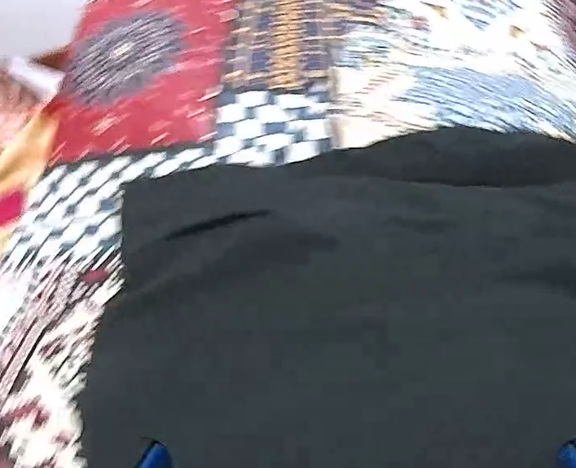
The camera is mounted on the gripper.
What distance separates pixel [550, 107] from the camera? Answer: about 12.1 inches
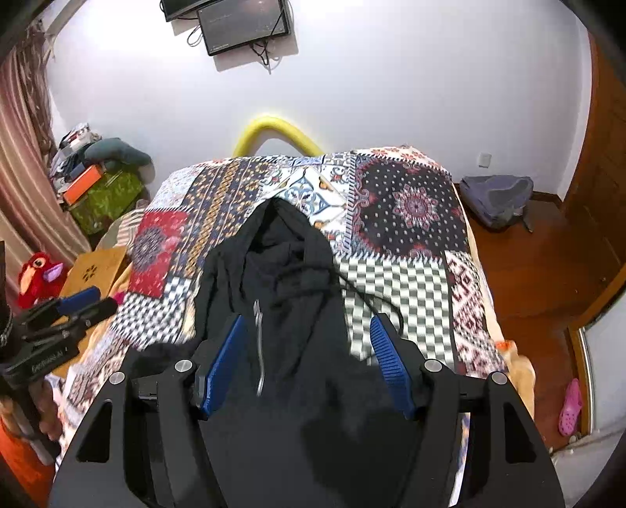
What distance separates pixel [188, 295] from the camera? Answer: about 14.8 inches
